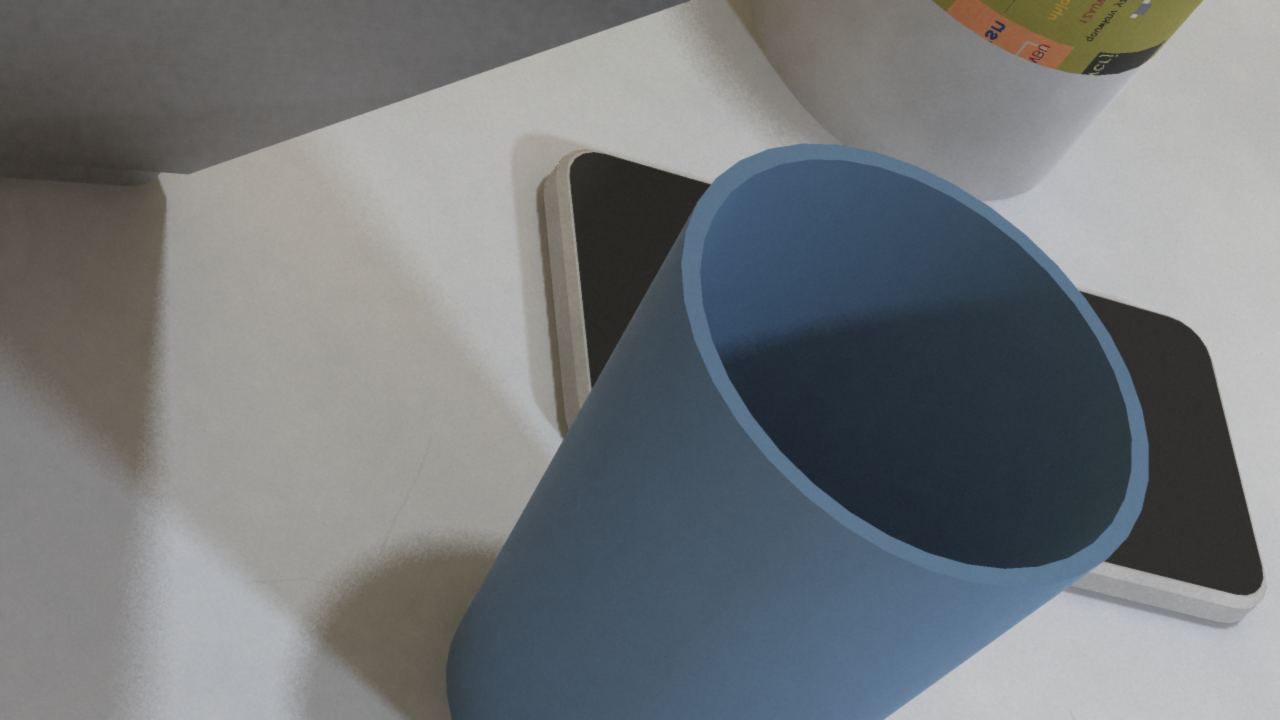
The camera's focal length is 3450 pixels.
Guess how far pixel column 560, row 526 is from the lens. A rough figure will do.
Somewhere near 0.51 metres.
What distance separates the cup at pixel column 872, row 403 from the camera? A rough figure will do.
About 0.55 metres from the camera.
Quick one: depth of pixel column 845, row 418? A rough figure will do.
0.55 metres or so.
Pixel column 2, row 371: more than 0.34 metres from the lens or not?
Yes.
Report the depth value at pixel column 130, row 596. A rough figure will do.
0.53 metres from the camera.
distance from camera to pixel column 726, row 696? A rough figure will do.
It's 0.50 metres away.
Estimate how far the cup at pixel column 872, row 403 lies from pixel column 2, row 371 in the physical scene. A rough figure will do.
About 0.14 metres apart.
